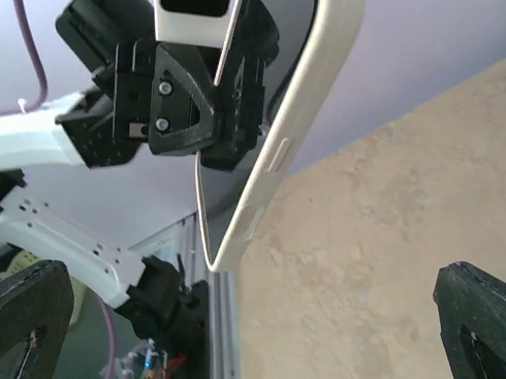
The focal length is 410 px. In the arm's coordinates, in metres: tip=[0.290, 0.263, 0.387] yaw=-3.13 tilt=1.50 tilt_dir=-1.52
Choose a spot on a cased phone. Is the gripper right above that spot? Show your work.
Cased phone: at (308, 72)
Where the gripper would land: below the image
Gap right in the image ≈ 0.031 m
Gap up in the image ≈ 0.032 m
Image right, in the arm's axes = (cos(yaw), sin(yaw)) = (cos(-3.13), sin(-3.13)) = (-1.000, -0.012)
Image up, in the arm's axes = (-sin(yaw), cos(yaw)) = (0.012, -1.000)
Move = gap right × image right + gap up × image up = 0.031 × (-1.000, -0.012) + 0.032 × (0.012, -1.000) = (-0.031, -0.032) m
Target = tip + move = (0.290, 0.263) + (-0.031, -0.032) = (0.259, 0.231) m
Length of the move = √((-0.031)² + (-0.032)²) = 0.045 m
Lined up (within 0.02 m)? 0.045 ≥ 0.02, so no
